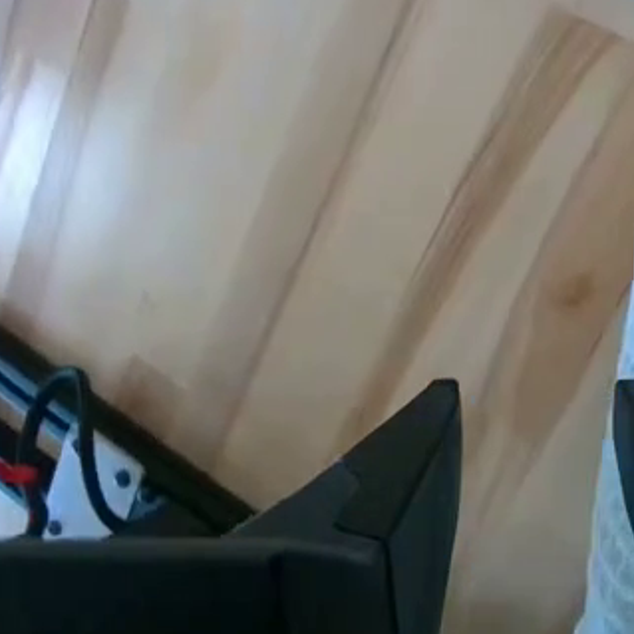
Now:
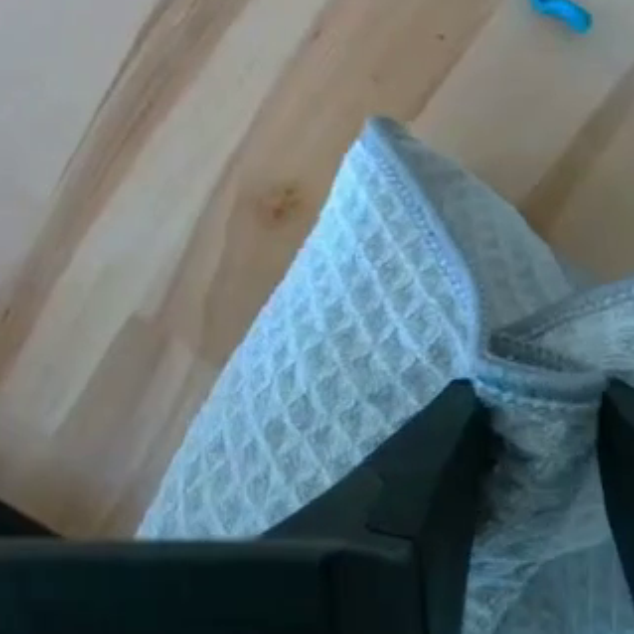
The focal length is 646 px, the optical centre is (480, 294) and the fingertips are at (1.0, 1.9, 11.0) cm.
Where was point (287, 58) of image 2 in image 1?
[574, 174]
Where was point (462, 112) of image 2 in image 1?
out of view
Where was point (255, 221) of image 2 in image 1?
[555, 312]
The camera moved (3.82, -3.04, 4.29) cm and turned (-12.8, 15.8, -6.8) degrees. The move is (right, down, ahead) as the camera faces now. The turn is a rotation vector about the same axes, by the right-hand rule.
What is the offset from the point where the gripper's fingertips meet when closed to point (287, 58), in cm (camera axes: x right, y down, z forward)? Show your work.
Same point in image 1: (574, 174)
Lens distortion: small
Without the rotation = (574, 174) rotated by (12.8, -15.8, 6.8) degrees = (418, 18)
Disparity in x = 418 - 287 = 131 px
Pixels from centre = 418 - 480 = -62 px
Depth = (focal length × move right - pixels from centre × move ahead) / disparity = (646 × 3.82 - (-62) × 4.29) / 131 = (2467.72 - (-265.98)) / 131 = 2733.7 / 131 = 20.9 cm
Right of the camera = (x - centre x) × depth / focal length = (287 - 480) × 20.9 / 646 = -6.2 cm
Down from the camera = (y - centre y) × depth / focal length = (58 - 294) × 20.9 / 646 = -7.6 cm
Offset = (right, down, depth) - fingertips = (-6.2, -7.6, 20.9) - (1.0, 1.9, 11.0) = (-7.2, -9.5, 9.9) cm
Would the fingertips close on that exact spot? no
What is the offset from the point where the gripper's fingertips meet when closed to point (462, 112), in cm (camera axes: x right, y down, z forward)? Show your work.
Same point in image 1: out of view, so can't triangulate
Depth by eye ≈ 21.1 cm
Right of the camera = (x - centre x) × depth / focal length = (462 - 480) × 21.1 / 646 = -0.6 cm
Down from the camera = (y - centre y) × depth / focal length = (112 - 294) × 21.1 / 646 = -5.9 cm
Offset = (right, down, depth) - fingertips = (-0.6, -5.9, 21.1) - (1.0, 1.9, 11.0) = (-1.6, -7.8, 10.1) cm
Would the fingertips close on that exact spot? no
